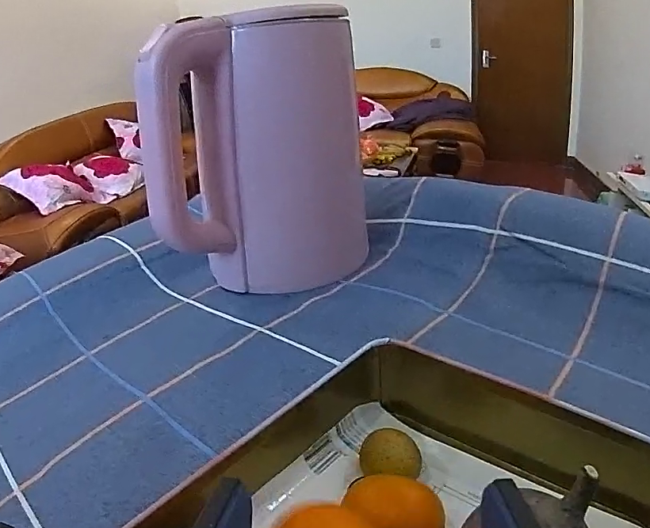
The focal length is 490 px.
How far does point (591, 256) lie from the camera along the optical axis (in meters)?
0.30

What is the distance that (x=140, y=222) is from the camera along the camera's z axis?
470 mm

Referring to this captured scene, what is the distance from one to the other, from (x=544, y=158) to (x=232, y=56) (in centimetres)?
422.4

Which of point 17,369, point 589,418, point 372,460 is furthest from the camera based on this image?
point 17,369

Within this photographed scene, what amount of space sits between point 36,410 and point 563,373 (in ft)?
1.04

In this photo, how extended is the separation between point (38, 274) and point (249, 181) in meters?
0.21

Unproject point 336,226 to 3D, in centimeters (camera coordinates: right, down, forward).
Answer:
(0.8, -2.9, 36.9)

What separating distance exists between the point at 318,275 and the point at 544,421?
8.93 inches

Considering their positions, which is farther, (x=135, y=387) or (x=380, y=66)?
(x=380, y=66)

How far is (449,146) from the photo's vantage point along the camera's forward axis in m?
3.05

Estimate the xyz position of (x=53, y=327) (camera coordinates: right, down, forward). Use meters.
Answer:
(-0.209, 0.039, 0.332)

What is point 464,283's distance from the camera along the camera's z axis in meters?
0.35

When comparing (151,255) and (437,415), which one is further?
(151,255)

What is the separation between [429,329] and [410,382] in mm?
91

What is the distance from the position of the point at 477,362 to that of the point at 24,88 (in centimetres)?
335.9

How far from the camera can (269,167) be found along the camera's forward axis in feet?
1.09

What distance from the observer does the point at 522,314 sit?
0.30m

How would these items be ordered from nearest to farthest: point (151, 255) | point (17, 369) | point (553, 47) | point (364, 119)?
point (17, 369), point (151, 255), point (364, 119), point (553, 47)

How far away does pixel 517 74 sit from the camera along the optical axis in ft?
12.18

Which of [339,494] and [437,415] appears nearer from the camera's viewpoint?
[339,494]

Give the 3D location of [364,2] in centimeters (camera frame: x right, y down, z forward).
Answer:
(28.1, -225.9, 373.0)

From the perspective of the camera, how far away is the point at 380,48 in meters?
3.85

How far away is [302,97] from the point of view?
32.0cm
